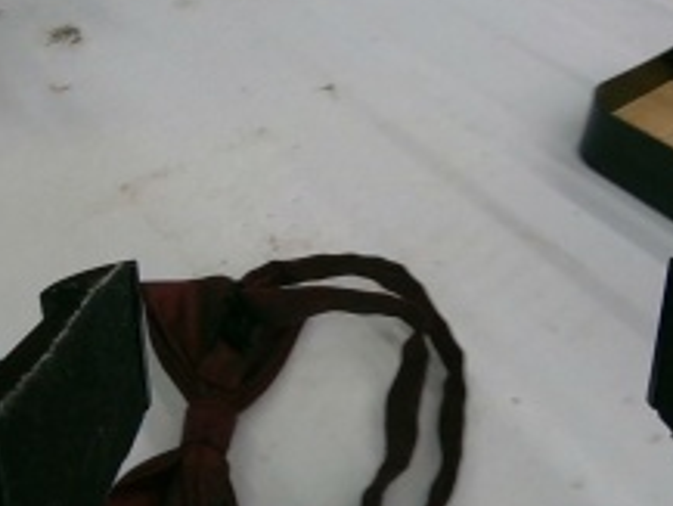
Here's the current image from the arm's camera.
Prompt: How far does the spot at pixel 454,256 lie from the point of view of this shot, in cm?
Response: 26.8

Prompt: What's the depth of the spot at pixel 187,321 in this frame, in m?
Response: 0.218

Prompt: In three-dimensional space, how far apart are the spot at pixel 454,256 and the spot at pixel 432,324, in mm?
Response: 46

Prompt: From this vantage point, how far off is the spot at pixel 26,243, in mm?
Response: 266

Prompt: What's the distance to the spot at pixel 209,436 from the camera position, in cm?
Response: 18.8

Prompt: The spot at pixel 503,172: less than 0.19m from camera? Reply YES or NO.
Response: NO

